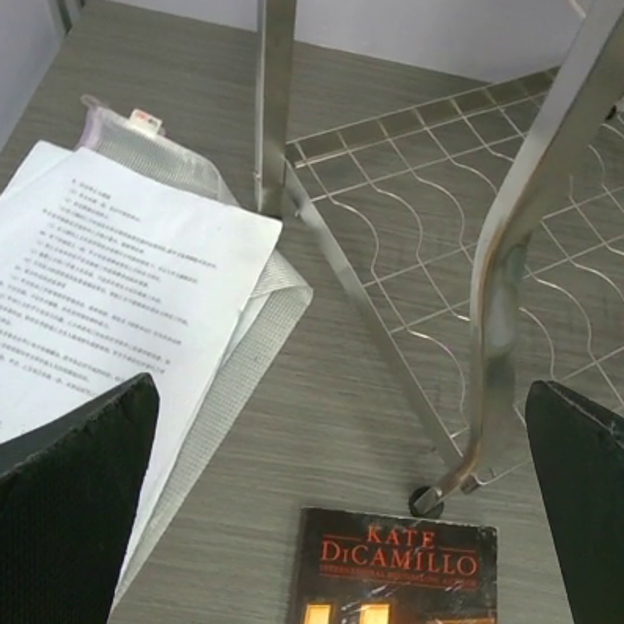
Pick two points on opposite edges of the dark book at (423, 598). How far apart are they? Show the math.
True size ≈ 12.5 cm
Opposite edges: (293, 598), (495, 598)
Size in pixels = 495 - 293 = 202 px
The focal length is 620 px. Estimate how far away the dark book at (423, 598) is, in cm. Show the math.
Depth = focal length * true size / size in pixels = 620 * 12.5 / 202 = 38.4 cm
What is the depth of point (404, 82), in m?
0.619
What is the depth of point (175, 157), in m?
0.514
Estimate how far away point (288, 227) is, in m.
0.513
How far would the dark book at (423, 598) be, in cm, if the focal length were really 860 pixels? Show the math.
Depth = focal length * true size / size in pixels = 860 * 12.5 / 202 = 53.2 cm
